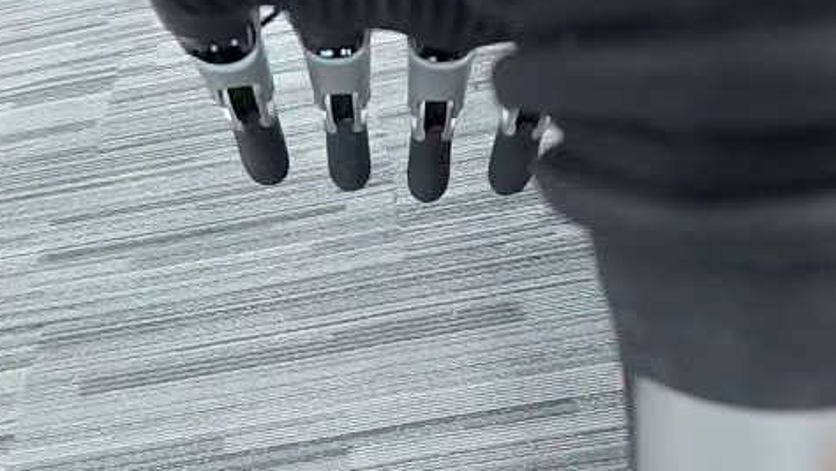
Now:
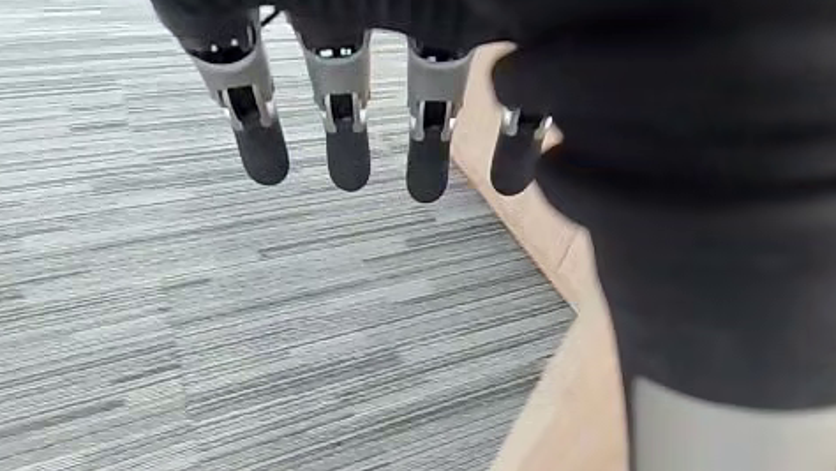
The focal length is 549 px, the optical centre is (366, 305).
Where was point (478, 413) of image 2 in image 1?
hidden
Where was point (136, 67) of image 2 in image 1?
out of view
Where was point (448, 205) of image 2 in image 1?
hidden
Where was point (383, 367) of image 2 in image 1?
hidden
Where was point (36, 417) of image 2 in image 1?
[228, 219]
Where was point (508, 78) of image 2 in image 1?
on the gripper
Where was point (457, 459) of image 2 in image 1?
hidden
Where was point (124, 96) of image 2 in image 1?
out of view
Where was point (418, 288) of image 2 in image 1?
hidden
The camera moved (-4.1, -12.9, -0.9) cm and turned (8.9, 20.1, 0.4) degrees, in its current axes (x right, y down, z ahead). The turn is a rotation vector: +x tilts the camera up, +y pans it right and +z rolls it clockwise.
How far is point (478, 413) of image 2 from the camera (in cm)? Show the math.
Same point in image 1: hidden, so can't triangulate
Depth ≈ 72.3 cm
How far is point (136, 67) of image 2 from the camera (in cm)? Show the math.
Same point in image 1: out of view, so can't triangulate
Depth ≈ 109.0 cm
